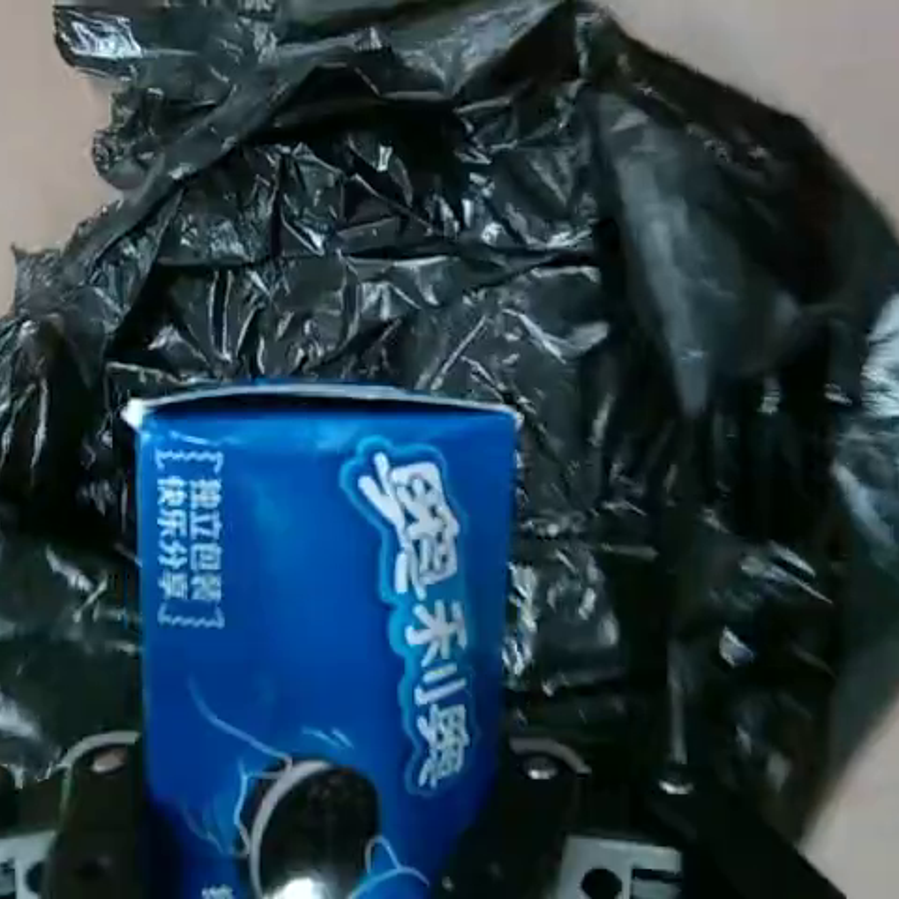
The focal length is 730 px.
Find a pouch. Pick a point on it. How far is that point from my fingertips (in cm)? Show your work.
Where the fingertips would meet: at (331, 695), depth: about 15.6 cm
Pouch: at (315, 618), depth: about 8.2 cm
Forward = object depth - fingertip depth = 8.2 - 15.6 = -7.4 cm
Right of the fingertips: about 0.2 cm
Down from the fingertips: about -3.3 cm
Straight-line distance = sqrt(forward^2 + right^2 + down^2) = sqrt((-7.4)^2 + 0.2^2 + (-3.3)^2) = 8.1 cm
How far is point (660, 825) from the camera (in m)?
0.093
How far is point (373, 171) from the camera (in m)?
0.254
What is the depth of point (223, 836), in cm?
8.7
